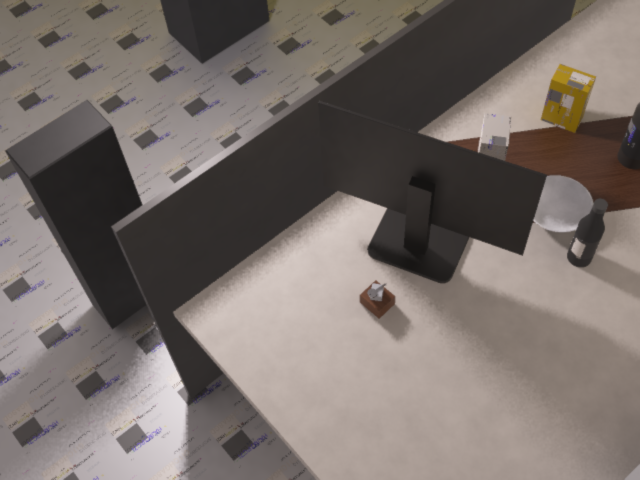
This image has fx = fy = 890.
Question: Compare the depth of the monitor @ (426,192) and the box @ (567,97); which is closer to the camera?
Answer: The nearer one is the monitor.

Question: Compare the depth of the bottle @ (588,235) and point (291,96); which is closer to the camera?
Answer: The nearer one is the bottle @ (588,235).

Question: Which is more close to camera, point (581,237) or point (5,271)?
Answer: Point (581,237) is closest.

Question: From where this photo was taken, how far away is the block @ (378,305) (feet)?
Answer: It's 6.8 ft away.

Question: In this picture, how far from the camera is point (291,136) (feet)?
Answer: 7.4 ft or so.

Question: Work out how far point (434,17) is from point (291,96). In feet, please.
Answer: Around 4.2 ft.

